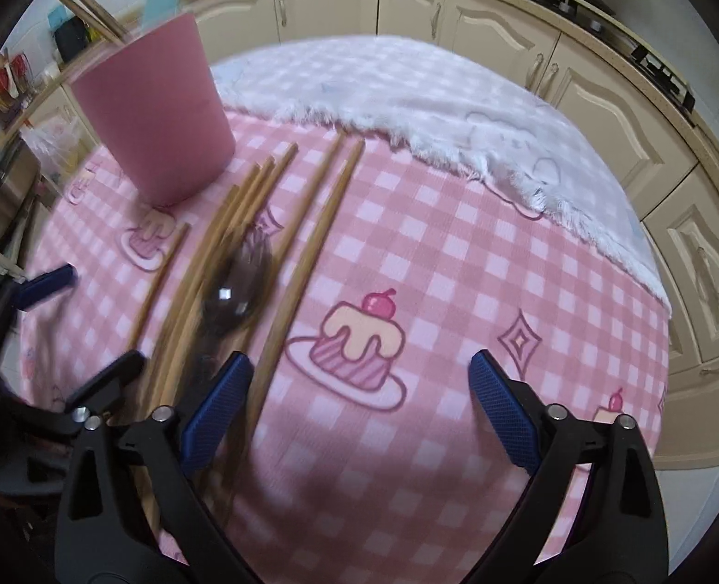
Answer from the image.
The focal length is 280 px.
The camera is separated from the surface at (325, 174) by 156 millimeters.
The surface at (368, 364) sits 120 millimeters from the camera.
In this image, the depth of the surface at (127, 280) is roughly 131 millimeters.
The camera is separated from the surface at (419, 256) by 138 millimeters.
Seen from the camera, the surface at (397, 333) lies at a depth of 124 millimeters.
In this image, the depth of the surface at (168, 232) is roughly 142 millimeters.
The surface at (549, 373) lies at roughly 116 millimeters from the camera.
